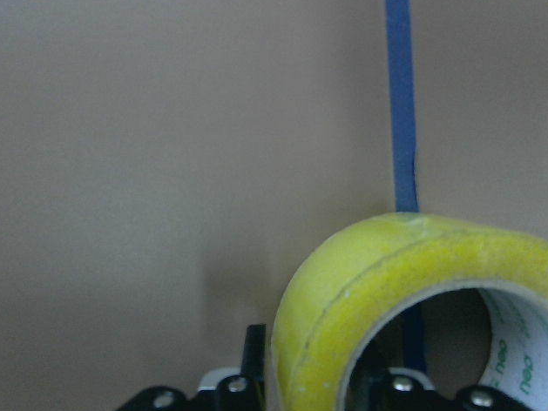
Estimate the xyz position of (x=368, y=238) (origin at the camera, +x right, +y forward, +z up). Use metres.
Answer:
(0.033, 0.142, -0.011)

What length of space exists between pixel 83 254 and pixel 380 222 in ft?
0.381

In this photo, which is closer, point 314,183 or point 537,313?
point 537,313

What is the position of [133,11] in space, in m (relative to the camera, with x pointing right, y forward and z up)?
(-0.053, 0.152, 0.073)

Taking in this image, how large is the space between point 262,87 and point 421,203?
0.264 ft

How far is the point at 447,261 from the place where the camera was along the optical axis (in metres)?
0.115

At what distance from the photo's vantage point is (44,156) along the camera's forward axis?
0.154 metres

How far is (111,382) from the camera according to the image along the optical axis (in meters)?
0.164

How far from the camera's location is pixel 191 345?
0.542 ft

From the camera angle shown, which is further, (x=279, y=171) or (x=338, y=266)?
(x=279, y=171)

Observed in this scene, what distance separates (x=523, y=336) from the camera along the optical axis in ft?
0.491

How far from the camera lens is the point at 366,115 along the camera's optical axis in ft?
0.534

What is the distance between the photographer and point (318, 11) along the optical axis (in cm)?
15.8

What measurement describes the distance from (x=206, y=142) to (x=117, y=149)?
3.4cm

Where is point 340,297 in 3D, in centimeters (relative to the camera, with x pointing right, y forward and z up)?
(1.9, 11.7, -2.7)

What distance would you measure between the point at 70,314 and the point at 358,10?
0.166 meters

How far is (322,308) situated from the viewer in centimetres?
12.1

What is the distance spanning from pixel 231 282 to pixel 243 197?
3.5 centimetres

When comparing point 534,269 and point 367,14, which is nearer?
point 534,269

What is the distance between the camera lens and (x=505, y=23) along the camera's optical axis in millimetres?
164

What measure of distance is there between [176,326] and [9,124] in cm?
10.1
